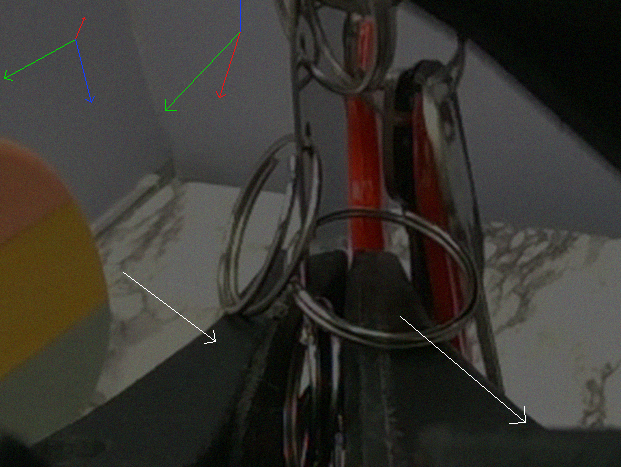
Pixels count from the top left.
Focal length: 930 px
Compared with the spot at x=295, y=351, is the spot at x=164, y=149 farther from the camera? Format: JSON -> {"value": true}
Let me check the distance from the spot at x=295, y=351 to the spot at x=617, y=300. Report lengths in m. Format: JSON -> {"value_m": 0.622}
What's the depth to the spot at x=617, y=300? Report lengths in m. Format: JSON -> {"value_m": 0.690}
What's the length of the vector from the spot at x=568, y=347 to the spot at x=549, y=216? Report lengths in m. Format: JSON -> {"value_m": 0.183}
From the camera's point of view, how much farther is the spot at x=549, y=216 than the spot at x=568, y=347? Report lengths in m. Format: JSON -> {"value_m": 0.153}
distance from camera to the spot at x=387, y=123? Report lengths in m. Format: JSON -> {"value_m": 0.123}
